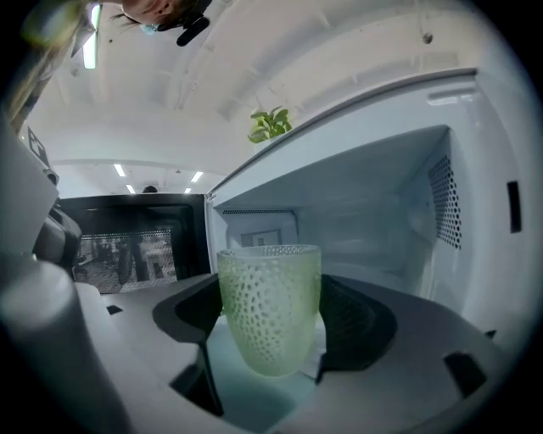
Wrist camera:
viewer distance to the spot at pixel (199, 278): 6.8 centimeters
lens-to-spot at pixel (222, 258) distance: 6.7 centimeters
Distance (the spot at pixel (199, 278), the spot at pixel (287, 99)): 343.1 centimeters
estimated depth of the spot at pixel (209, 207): 22.1 centimeters
